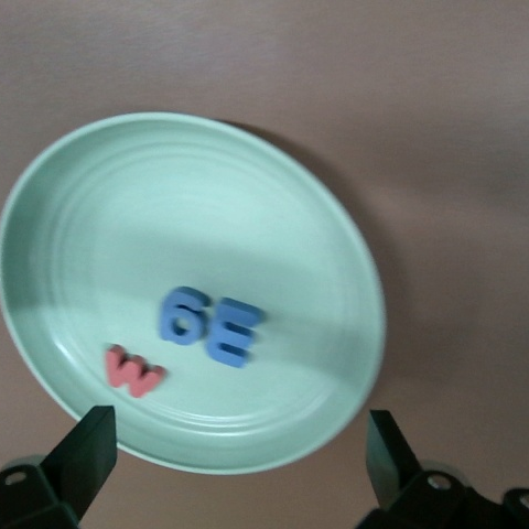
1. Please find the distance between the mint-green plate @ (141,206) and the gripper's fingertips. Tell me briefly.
approx 12.1 centimetres
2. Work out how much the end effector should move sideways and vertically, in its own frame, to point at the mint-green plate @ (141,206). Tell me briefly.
You'd move 5.5 centimetres to the left and 8.9 centimetres up.
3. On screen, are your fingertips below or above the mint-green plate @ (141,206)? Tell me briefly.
In the frame, the fingertips are below the mint-green plate @ (141,206).
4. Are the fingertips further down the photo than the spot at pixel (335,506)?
No.
